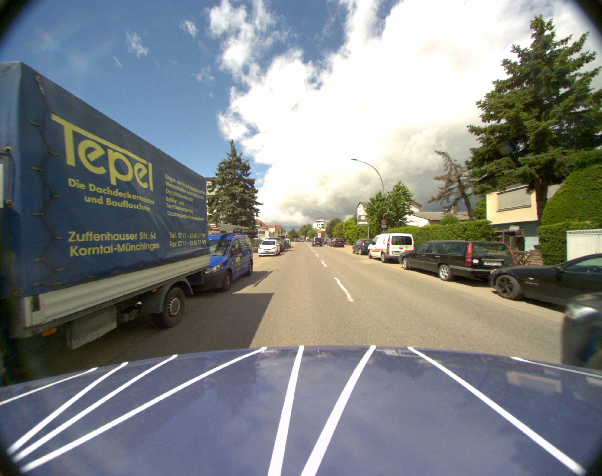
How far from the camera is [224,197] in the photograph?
858 inches

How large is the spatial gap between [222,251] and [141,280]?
201 inches

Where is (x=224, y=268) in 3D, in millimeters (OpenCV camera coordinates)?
(-2289, 813, 6227)

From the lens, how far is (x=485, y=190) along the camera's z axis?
10727mm

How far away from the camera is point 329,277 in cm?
868

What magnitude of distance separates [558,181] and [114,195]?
1857 cm

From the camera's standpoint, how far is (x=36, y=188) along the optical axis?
180 cm

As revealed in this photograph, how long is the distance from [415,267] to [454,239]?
4552 millimetres

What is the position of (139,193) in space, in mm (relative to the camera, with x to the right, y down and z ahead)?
(-2301, -670, 2993)

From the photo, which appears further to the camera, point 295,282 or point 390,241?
point 390,241

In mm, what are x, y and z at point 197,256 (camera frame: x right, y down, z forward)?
(-2207, 330, 4435)

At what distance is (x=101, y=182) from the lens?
7.86ft

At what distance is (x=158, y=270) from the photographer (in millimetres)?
3251

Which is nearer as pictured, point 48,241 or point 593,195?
point 48,241

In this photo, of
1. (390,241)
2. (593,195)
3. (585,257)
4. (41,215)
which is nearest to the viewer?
(41,215)

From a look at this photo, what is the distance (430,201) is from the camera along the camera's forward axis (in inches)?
582

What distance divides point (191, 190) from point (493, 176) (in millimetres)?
15066

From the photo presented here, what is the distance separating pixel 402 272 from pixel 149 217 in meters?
9.95

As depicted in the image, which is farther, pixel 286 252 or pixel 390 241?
pixel 286 252

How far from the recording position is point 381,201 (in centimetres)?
2224

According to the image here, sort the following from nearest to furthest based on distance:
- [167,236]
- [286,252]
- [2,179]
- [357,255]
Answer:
[2,179] < [167,236] < [357,255] < [286,252]

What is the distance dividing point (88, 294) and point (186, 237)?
207cm

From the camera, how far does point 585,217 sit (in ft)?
21.6
